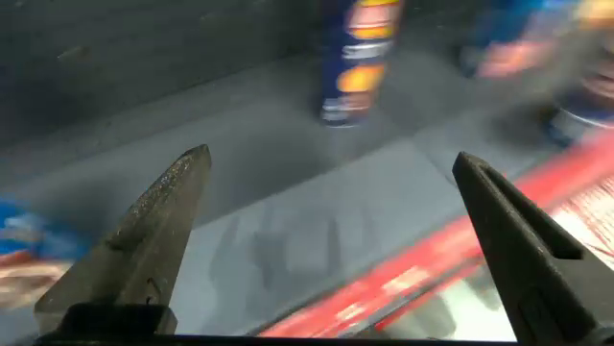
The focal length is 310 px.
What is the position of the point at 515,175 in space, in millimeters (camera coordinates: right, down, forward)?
(263, -6, 391)

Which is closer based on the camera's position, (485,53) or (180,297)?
(180,297)

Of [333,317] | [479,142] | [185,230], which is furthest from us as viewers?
[479,142]

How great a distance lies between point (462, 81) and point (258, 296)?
42.0cm

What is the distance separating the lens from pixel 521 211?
0.097m

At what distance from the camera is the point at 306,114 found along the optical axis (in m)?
0.424

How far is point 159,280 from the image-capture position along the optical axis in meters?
0.085

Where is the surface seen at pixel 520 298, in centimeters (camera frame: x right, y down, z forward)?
(6.1, 3.3, 8.8)

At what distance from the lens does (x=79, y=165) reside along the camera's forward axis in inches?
14.56

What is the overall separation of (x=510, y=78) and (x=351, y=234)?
371 millimetres

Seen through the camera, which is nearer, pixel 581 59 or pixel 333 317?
pixel 333 317

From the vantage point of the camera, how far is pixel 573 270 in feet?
0.250

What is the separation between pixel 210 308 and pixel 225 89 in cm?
27.4

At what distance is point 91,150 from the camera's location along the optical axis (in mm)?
380

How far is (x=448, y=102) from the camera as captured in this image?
44.9 cm

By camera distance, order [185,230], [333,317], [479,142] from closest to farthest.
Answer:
[185,230] → [333,317] → [479,142]

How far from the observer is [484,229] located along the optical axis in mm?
107

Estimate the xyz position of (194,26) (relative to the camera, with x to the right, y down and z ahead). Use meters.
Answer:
(-0.123, -0.170, 0.348)

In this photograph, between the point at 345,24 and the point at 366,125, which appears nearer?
the point at 345,24

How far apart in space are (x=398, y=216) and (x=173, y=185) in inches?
11.79

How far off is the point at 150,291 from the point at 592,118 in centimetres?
49.1

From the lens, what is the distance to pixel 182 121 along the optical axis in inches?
16.02

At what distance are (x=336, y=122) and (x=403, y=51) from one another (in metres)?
0.194
